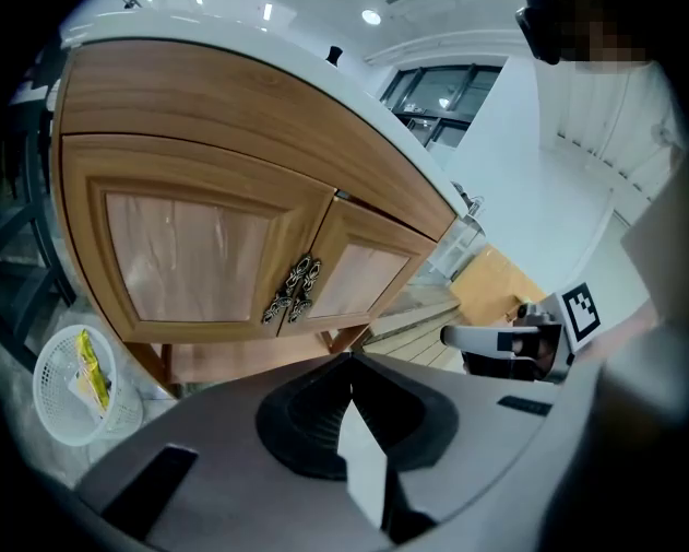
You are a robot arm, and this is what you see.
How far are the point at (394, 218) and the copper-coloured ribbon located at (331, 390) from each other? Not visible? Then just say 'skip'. skip
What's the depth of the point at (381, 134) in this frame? 13.9 centimetres.
